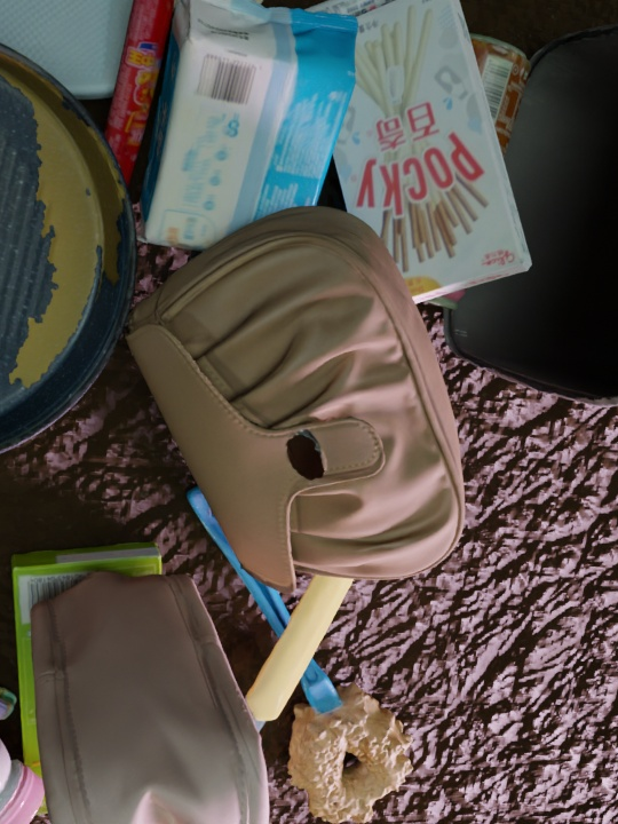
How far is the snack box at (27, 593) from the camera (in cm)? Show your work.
Edges: (38, 551), (38, 773)
Physical size ≈ 13.2 cm
Size in pixels = 773 − 551 = 222 px
Focal length ≈ 1050 px
Depth = focal length × physical size ÷ size in pixels = 1050 × 13.2 ÷ 222 = 62.4 cm
